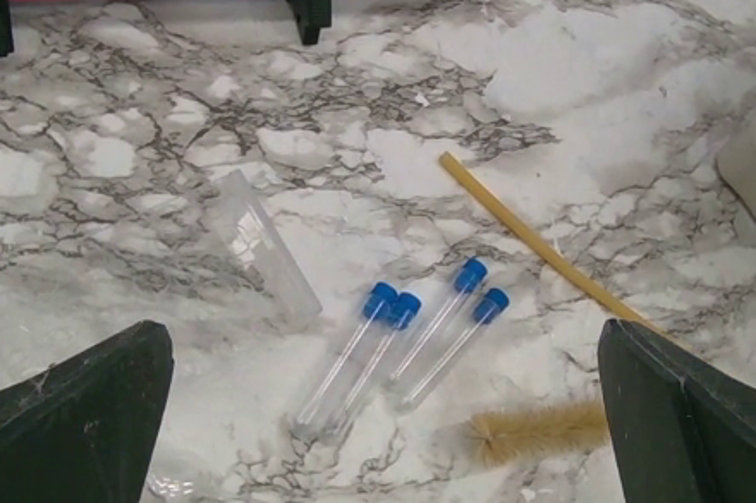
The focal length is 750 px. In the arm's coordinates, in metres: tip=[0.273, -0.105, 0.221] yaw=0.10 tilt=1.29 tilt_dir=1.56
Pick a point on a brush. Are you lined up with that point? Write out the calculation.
Brush: at (542, 431)
Where the gripper would land, going straight down: (227, 456)
Gap right in the image: about 0.160 m
Gap up in the image: about 0.019 m
Image right, in the arm's axes = (cos(yaw), sin(yaw)) = (cos(0.10), sin(0.10)) = (0.995, 0.100)
Image up, in the arm's axes = (-sin(yaw), cos(yaw)) = (-0.100, 0.995)
Move = gap right * image right + gap up * image up = 0.160 * (0.995, 0.100) + 0.019 * (-0.100, 0.995) = (0.157, 0.035) m
Target = tip + move = (0.273, -0.105) + (0.157, 0.035) = (0.430, -0.070) m
Distance to move = sqrt(0.157^2 + 0.035^2) = 0.161 m
Lined up (within 0.02 m)? 0.161 >= 0.02, so no
